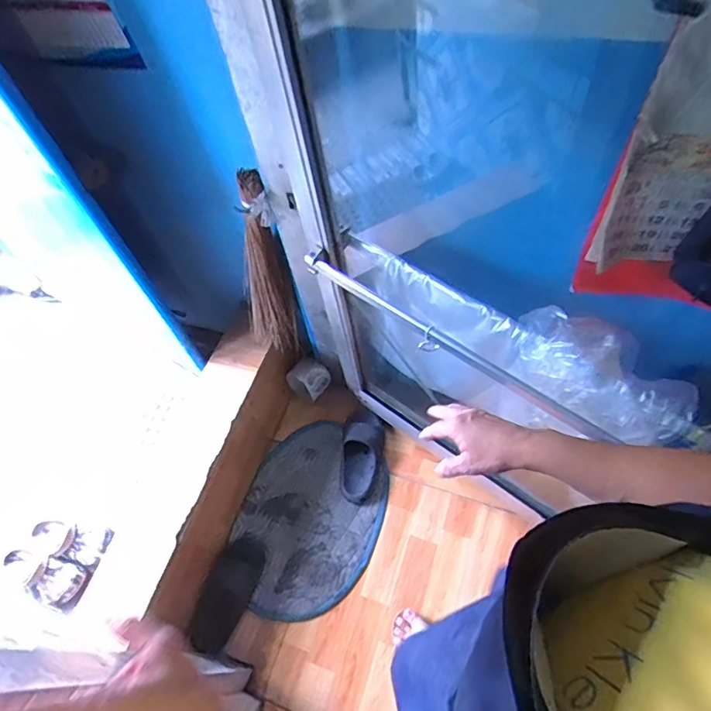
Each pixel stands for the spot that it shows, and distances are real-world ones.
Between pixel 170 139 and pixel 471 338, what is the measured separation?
75.2 cm

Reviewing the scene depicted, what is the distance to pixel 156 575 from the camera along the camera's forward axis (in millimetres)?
1123

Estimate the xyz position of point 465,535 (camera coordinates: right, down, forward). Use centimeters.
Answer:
(30.4, 50.0, 137.4)

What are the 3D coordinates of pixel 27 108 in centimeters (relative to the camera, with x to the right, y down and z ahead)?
(-52.9, -39.8, 79.8)

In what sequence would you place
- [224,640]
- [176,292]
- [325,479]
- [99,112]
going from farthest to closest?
[176,292], [325,479], [224,640], [99,112]

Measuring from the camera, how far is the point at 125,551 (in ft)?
4.284

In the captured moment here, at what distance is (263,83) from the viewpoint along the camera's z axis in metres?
0.727

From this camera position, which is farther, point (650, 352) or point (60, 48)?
point (650, 352)

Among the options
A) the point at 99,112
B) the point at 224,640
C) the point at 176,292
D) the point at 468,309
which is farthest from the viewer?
the point at 176,292

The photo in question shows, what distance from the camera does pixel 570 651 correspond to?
0.912 feet

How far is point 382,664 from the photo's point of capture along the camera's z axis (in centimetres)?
122.6

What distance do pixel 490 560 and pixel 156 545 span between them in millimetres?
863

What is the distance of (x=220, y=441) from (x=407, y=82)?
5.636ft

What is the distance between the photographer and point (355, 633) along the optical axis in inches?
49.94

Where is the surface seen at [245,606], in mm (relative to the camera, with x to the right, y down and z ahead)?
(-288, 661, 1301)

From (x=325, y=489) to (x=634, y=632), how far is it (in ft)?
4.009

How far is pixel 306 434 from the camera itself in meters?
1.526

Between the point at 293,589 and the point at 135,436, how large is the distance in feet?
2.352

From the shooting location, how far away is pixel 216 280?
1.553 metres

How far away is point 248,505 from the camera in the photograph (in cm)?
145.6

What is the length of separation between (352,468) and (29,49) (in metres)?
1.224

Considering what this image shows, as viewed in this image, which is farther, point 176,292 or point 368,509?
point 176,292

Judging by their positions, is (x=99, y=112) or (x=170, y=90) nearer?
(x=170, y=90)
